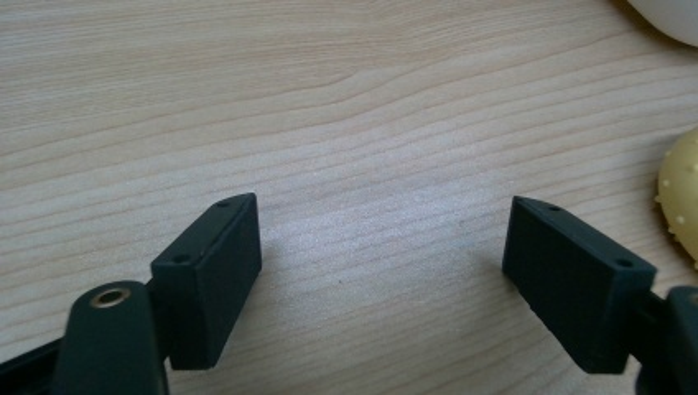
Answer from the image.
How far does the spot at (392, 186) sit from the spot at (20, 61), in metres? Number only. 0.157
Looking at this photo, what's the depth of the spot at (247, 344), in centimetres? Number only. 9.4
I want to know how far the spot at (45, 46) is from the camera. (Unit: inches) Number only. 5.8
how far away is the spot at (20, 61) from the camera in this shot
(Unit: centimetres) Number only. 14.3
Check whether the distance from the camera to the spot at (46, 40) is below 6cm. no
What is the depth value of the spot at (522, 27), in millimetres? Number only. 160
